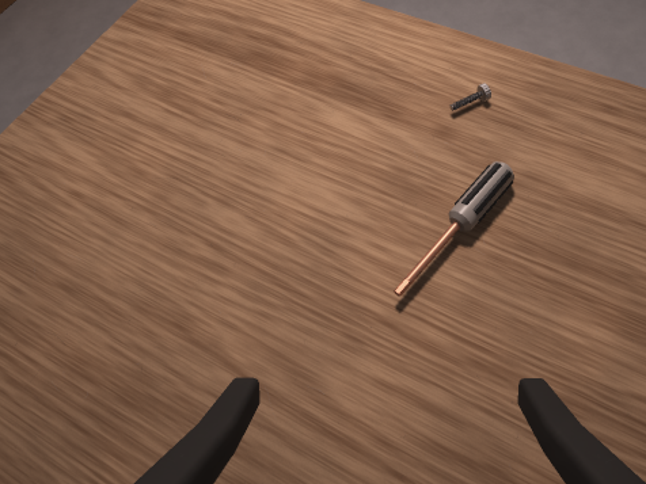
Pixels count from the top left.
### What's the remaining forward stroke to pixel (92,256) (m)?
0.135

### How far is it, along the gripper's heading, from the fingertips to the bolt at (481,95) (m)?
0.186

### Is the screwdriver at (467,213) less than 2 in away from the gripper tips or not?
Nope.

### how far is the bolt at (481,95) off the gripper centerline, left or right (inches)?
right by 2.6

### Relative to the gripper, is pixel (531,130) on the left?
Nope.

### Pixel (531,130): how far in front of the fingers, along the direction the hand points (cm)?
17.4

